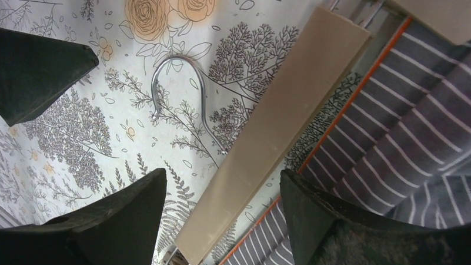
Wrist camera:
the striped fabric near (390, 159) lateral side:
Right
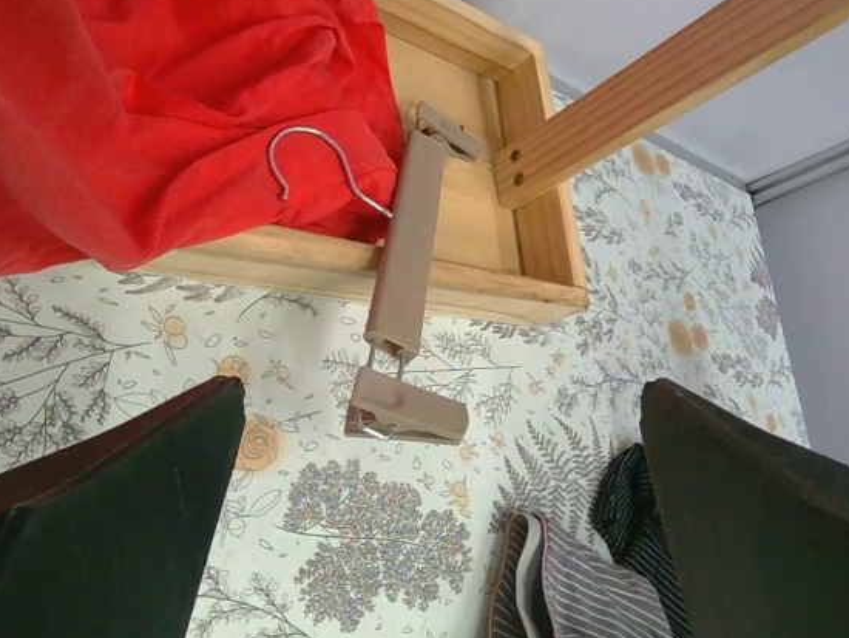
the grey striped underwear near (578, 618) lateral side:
Right
